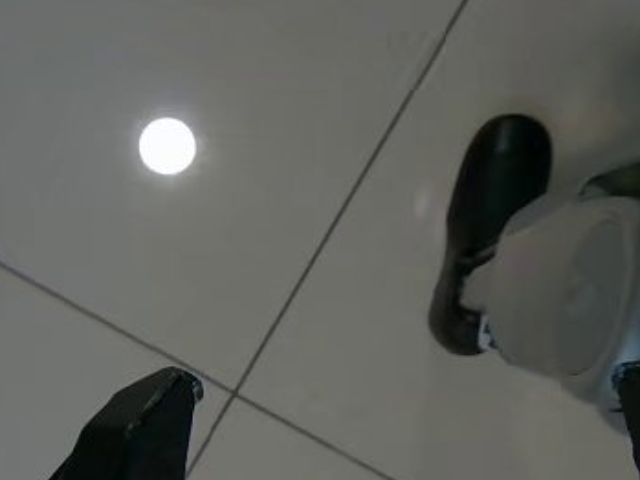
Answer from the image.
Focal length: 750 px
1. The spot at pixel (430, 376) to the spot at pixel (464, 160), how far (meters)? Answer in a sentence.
It comes to 0.181 m.
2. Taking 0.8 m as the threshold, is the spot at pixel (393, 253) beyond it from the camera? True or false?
false
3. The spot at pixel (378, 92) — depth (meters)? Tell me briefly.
Maybe 0.578 m.
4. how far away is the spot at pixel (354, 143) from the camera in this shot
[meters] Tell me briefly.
0.586 m, roughly.
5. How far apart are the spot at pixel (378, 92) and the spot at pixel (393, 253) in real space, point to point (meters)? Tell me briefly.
Best guess: 0.126 m.
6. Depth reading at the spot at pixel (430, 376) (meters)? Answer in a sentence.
The spot at pixel (430, 376) sits about 0.617 m away.
